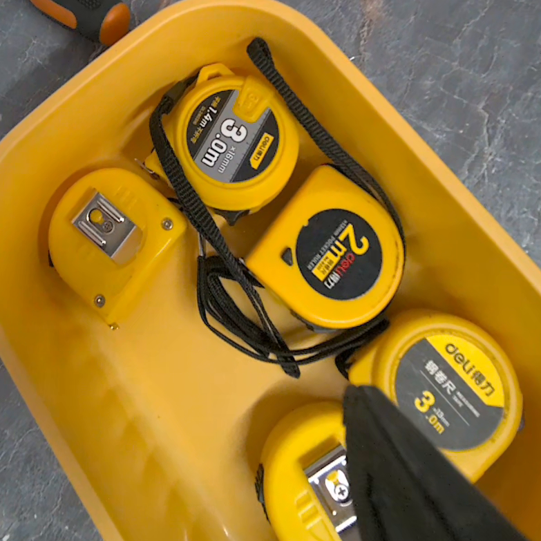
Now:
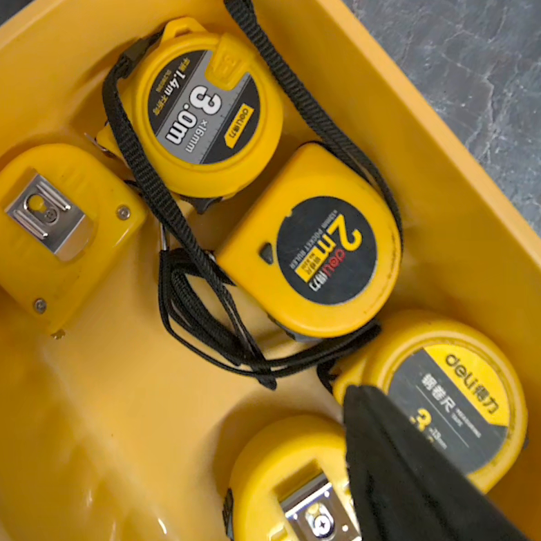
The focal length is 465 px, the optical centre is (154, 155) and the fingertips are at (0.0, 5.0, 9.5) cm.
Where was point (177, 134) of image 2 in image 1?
[211, 158]
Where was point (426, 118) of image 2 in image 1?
[415, 144]
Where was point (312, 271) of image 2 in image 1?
[327, 271]
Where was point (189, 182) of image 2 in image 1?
[221, 198]
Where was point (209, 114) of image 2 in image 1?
[236, 141]
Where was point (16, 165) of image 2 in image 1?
[80, 185]
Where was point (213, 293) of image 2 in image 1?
[243, 293]
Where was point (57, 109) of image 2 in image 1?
[112, 139]
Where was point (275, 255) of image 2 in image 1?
[295, 258]
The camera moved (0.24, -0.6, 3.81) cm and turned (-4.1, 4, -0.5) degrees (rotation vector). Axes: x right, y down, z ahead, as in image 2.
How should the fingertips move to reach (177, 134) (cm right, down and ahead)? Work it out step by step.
Same point in image 1: (211, 158)
Lens distortion: small
Without the rotation = (211, 158) rotated by (4.1, -4, 0.5) degrees = (178, 125)
Shift in y = 125 - 134 = -9 px, too small to triangulate
Depth by eye ~ 16.5 cm
Right of the camera = (x - centre x) * depth / focal length = (177 - 154) * 16.5 / 465 = 0.8 cm
Down from the camera = (y - centre y) * depth / focal length = (134 - 155) * 16.5 / 465 = -0.7 cm
Offset = (right, down, depth) - fingertips = (0.8, -0.7, 16.5) - (0.0, 5.0, 9.5) = (0.8, -5.7, 7.0) cm
Between the fingers? no
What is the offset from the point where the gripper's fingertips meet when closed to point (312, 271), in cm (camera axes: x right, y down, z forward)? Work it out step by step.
Same point in image 1: (327, 271)
Lens distortion: small
Without the rotation = (327, 271) rotated by (4.1, -4, 0.5) degrees = (288, 235)
Shift in y = 235 - 271 = -36 px
Pixels from centre = 235 - 155 = 80 px
Depth = (focal length * move down - pixels from centre * move ahead) / shift = (465 * (-0.6) - 80 * 3.81) / (-36) = (-279 - 304.8) / (-36) = -583.8 / (-36) = 16.2 cm
Right of the camera ~ 5.5 cm
Down from the camera ~ 3.8 cm
Offset = (right, down, depth) - fingertips = (5.5, 3.8, 16.2) - (0.0, 5.0, 9.5) = (5.5, -1.2, 6.7) cm
Between the fingers? no
